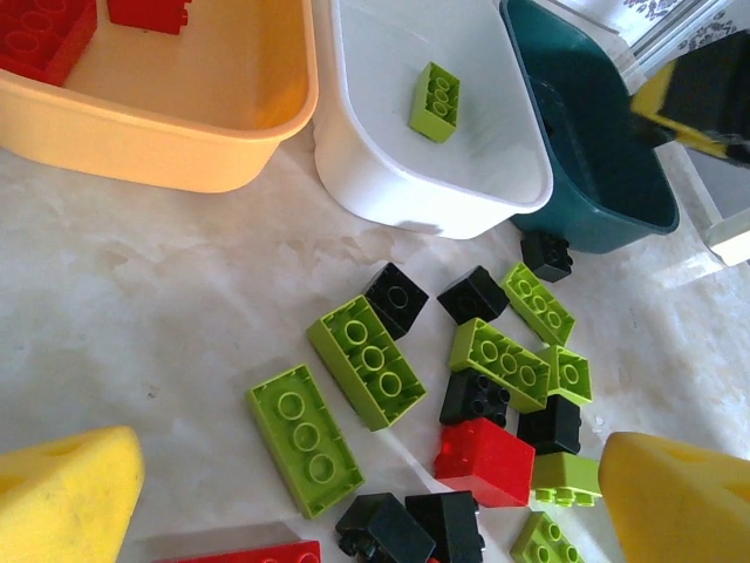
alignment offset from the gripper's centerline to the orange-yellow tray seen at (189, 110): 10.7 cm to the left, 4.6 cm up.
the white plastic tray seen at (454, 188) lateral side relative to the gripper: Right.
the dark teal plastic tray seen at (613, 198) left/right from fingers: 23.6 cm to the right.
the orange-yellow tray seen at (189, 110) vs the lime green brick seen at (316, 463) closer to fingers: The lime green brick.
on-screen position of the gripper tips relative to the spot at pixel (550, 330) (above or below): Below.
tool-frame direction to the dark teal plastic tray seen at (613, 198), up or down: Down.
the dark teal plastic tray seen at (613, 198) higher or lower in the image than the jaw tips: Higher.
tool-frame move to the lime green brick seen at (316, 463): 2.5 cm to the left, 9.7 cm down, 8.7 cm forward.
